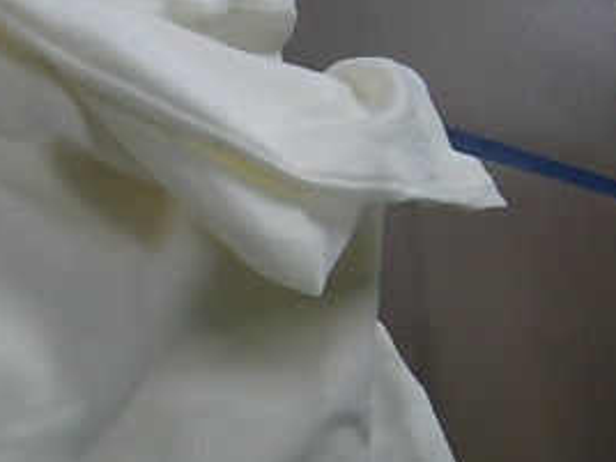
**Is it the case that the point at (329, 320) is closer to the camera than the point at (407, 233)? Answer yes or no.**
yes

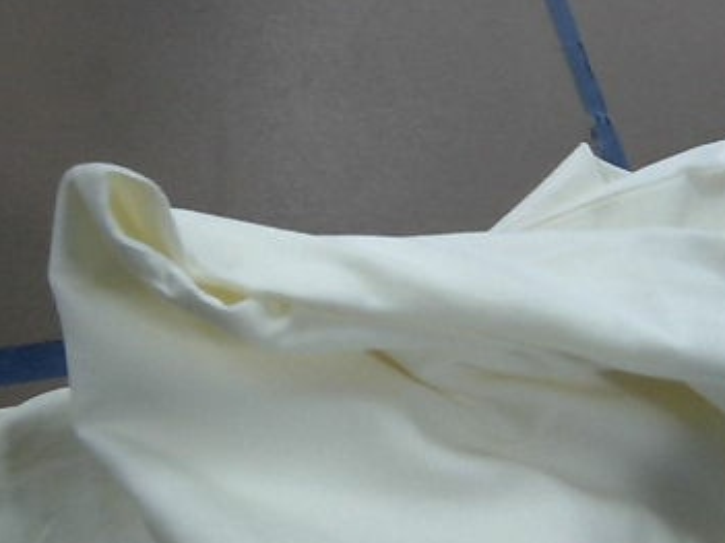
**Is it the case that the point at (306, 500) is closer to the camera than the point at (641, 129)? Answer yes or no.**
yes

